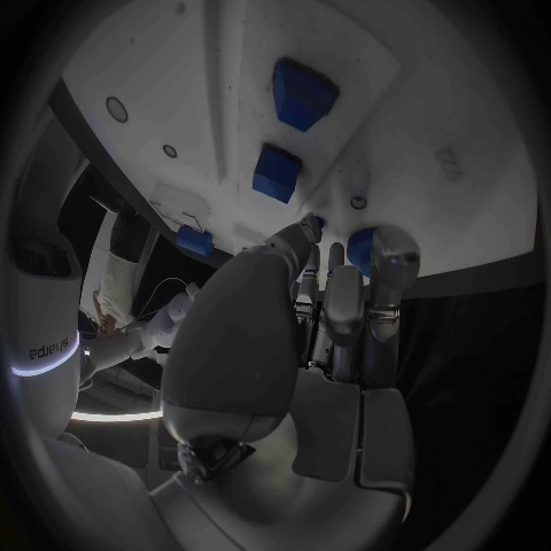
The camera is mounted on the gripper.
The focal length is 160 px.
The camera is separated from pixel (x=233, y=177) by 4.5 in.
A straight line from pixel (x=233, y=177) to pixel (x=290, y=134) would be 2.7 in long.
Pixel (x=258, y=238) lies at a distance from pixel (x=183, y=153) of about 4.7 in.
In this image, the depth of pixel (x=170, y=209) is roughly 6.1 in.
